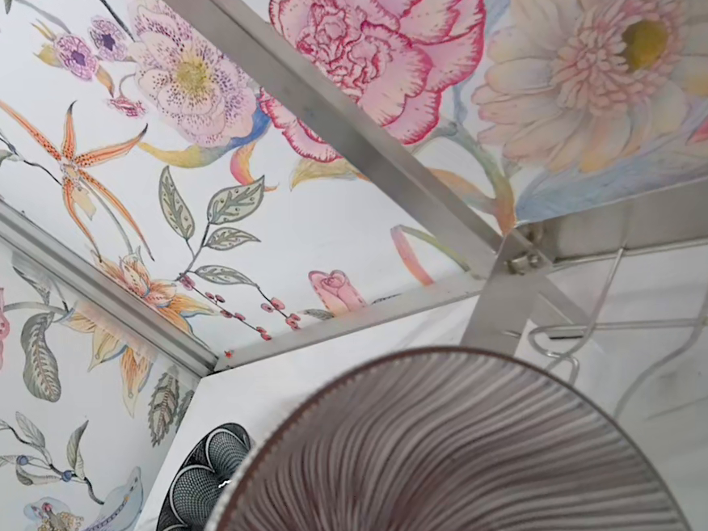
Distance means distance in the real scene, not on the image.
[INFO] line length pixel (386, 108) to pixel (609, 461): 28.2 cm.
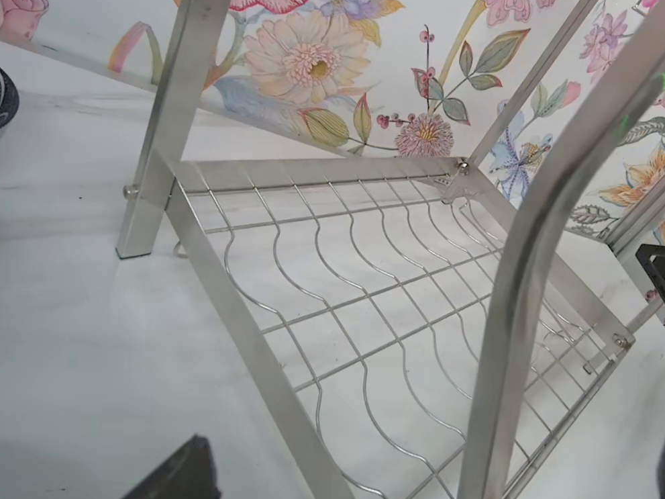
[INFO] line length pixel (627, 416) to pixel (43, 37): 70.3 cm.
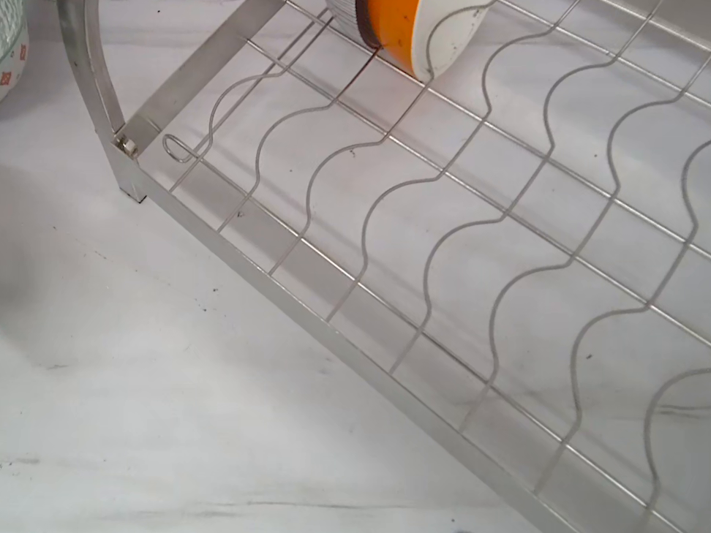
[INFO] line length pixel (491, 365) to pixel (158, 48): 30.9 cm.
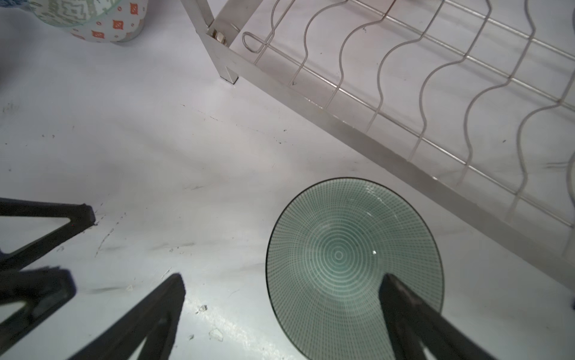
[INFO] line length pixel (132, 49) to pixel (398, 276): 35.8 cm.
